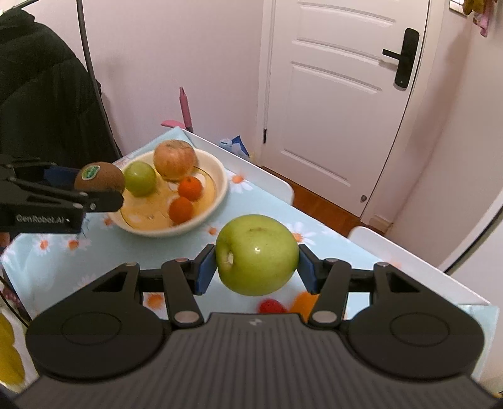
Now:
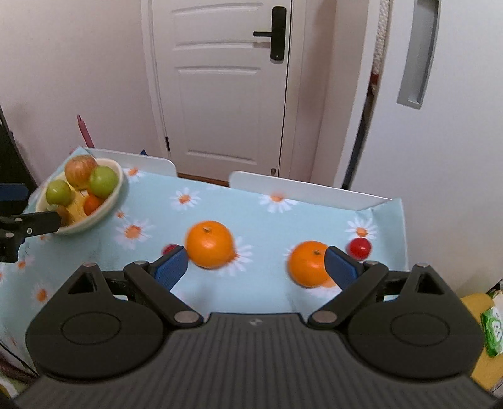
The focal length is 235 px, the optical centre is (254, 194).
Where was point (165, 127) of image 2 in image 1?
[267, 119]
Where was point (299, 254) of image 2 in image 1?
hidden
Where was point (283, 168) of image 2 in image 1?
[374, 198]
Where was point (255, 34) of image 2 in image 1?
[383, 51]
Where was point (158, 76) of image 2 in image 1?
[272, 65]
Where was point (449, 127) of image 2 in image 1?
out of view
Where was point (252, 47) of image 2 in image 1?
[378, 65]
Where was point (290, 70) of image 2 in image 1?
[411, 100]
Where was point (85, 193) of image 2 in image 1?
[175, 187]
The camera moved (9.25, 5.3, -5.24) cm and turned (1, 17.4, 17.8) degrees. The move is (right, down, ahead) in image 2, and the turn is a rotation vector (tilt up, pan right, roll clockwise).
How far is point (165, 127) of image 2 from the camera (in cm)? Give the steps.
In image 1: (267, 119)
Lens distortion: too large to triangulate
Depth ≈ 142.2 cm
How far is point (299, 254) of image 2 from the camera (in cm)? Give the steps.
In image 1: hidden, so can't triangulate
Depth ≈ 26.3 cm
